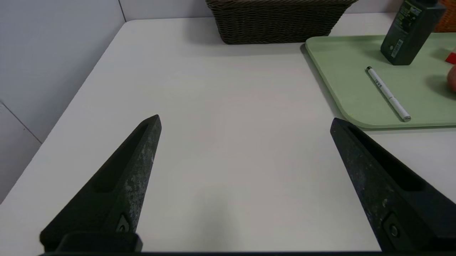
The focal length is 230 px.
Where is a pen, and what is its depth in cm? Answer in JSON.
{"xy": [380, 84], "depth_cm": 37.3}
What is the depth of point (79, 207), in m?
0.07
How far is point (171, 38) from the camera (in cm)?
51.9
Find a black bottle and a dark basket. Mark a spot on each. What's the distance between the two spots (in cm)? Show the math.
Black bottle: at (420, 13), depth ≈ 36.3 cm
Dark basket: at (255, 21), depth ≈ 44.7 cm
Offset across the image ≈ 25.5 cm
Depth offset = 44.7 - 36.3 = 8.4 cm
Straight-line distance = sqrt(offset across the image^2 + depth offset^2) = sqrt(25.5^2 + 8.4^2) = 26.8 cm
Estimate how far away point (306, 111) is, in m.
0.34
